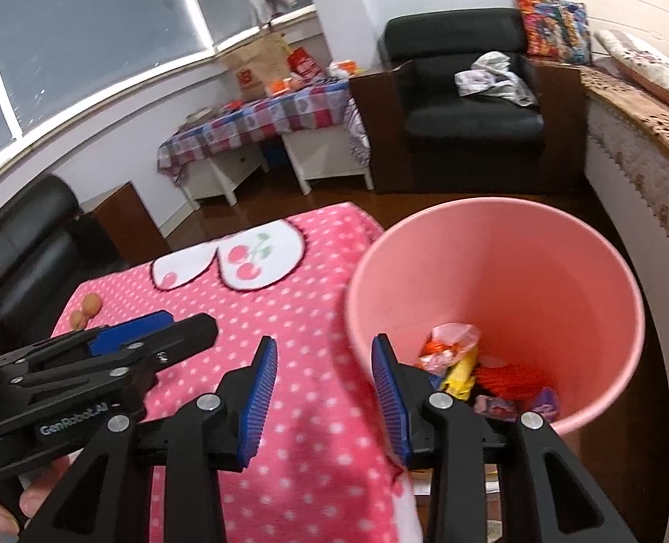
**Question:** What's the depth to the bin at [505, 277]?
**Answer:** 29.0 centimetres

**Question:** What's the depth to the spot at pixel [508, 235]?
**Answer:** 26.6 centimetres

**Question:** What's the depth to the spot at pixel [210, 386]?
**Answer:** 23.7 centimetres

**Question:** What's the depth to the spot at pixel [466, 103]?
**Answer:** 100.5 centimetres

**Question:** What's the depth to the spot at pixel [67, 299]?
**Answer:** 81.9 centimetres

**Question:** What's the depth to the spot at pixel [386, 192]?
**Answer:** 132.5 centimetres

